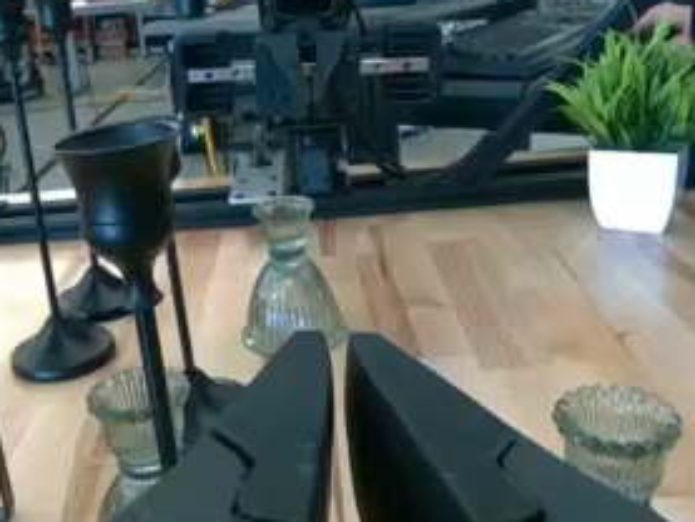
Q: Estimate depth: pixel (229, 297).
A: Estimated at 48.0 cm.
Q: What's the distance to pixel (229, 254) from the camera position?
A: Around 53.2 cm.
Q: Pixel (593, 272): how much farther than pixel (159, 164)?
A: Depth difference is 28.1 cm.
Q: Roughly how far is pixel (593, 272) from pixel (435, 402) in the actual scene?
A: 41.8 cm or so.
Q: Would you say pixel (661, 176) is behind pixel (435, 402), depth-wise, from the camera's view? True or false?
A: True
